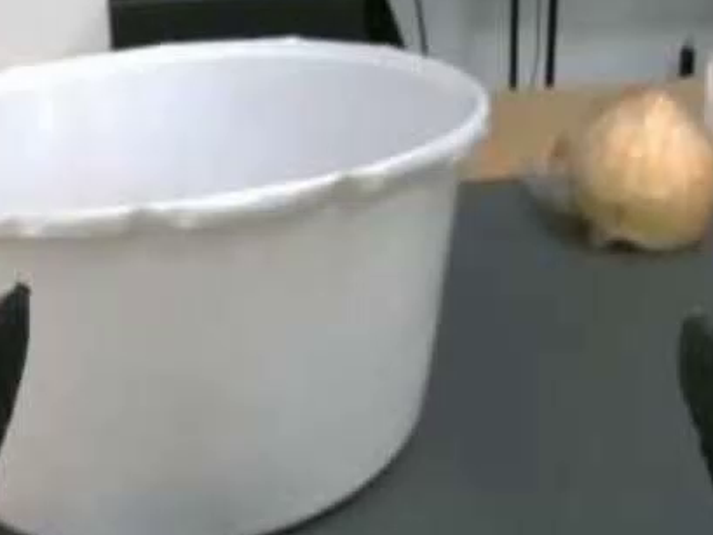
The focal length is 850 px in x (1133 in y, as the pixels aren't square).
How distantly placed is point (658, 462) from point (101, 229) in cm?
20.2

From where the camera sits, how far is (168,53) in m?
0.414

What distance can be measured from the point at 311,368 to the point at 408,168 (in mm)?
52

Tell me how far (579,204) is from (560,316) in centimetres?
9.1

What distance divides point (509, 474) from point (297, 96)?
0.579 ft

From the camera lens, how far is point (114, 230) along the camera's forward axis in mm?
210

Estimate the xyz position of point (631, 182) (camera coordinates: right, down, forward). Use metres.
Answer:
(0.141, -0.032, 0.452)

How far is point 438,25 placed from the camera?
304.1 centimetres

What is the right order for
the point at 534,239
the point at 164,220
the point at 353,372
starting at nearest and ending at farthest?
the point at 164,220, the point at 353,372, the point at 534,239

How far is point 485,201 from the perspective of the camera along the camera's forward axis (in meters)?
0.538

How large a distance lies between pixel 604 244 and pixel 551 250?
2.8 cm

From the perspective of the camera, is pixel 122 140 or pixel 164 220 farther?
pixel 122 140

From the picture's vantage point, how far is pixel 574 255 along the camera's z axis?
18.23 inches

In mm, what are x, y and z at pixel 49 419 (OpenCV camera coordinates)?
(-89, 33, 236)

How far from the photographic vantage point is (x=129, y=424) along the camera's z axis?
23.5cm

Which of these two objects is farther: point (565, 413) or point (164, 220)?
point (565, 413)

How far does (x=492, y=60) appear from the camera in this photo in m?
3.088

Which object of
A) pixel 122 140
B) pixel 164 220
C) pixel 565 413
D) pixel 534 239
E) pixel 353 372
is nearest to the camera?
pixel 164 220

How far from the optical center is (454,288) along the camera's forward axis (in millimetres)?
431

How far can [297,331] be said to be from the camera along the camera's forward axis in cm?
24.0

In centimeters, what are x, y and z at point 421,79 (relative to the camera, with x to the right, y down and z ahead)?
(2.6, -5.8, 35.9)

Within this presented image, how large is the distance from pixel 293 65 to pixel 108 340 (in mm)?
204
